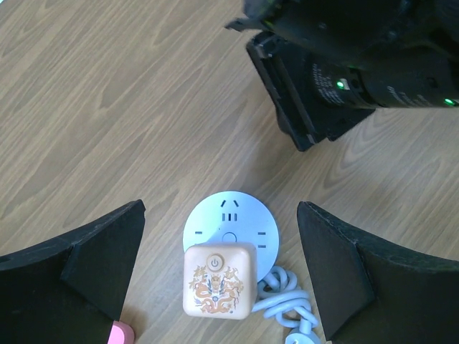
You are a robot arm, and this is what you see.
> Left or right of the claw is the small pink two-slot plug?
left
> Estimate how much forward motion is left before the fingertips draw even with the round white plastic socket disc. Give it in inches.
2.7
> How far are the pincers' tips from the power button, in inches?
3.6
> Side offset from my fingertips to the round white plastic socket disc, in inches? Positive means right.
0.2
